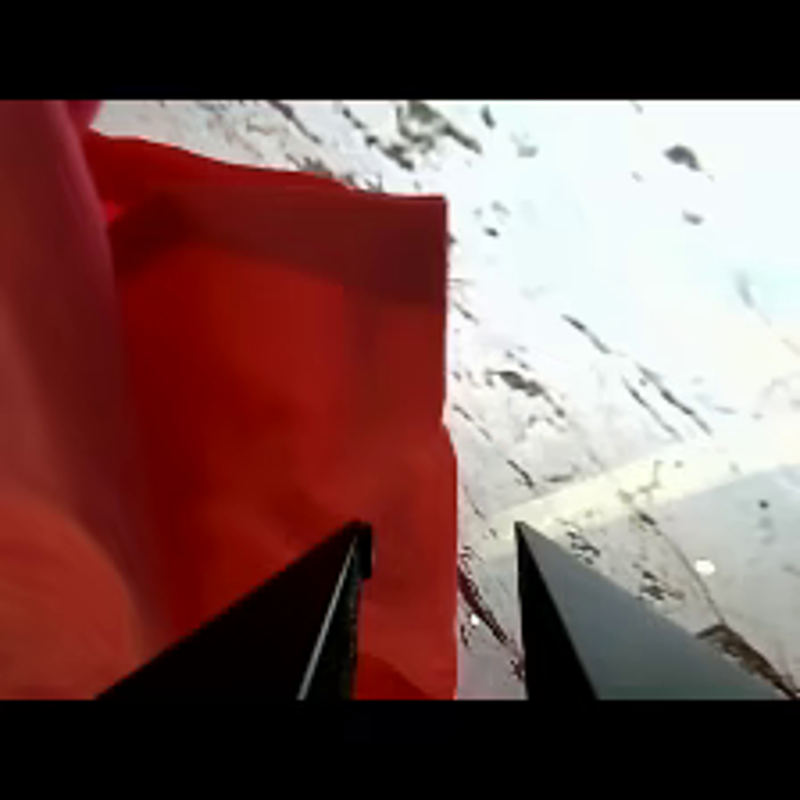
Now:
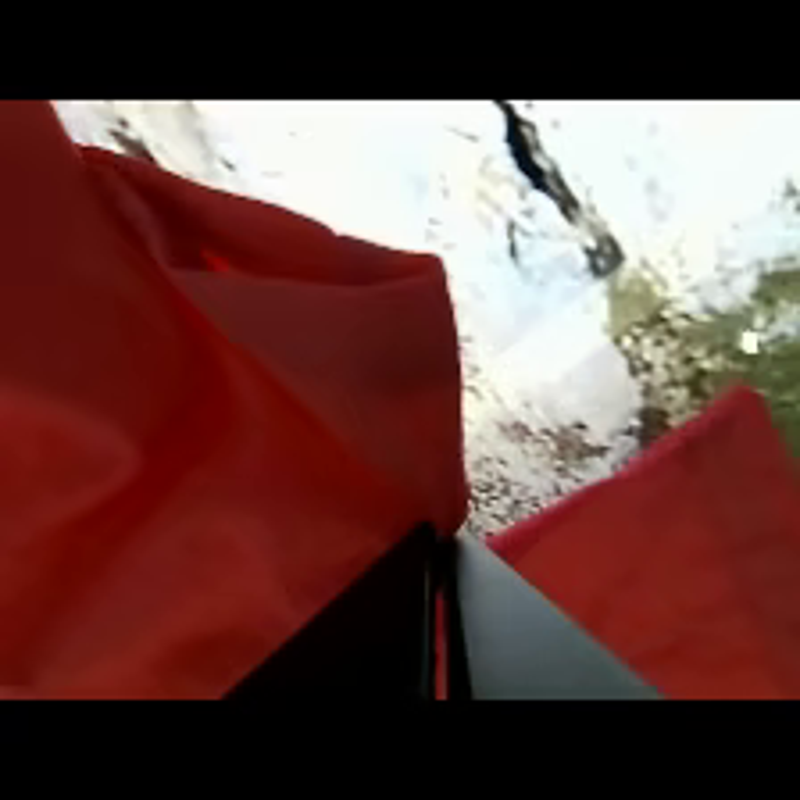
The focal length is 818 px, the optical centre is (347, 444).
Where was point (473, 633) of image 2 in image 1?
on the gripper
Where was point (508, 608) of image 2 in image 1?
on the gripper
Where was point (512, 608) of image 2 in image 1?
on the gripper
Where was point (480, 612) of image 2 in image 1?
on the gripper
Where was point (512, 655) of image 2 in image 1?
on the gripper
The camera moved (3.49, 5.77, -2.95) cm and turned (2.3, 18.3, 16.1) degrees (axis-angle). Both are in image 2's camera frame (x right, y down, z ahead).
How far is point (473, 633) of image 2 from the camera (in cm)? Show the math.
Same point in image 1: it moves with the camera, so can't triangulate
Depth by eye ≈ 12.0 cm
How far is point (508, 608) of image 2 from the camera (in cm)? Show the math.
Same point in image 1: it moves with the camera, so can't triangulate
Depth by eye ≈ 12.3 cm
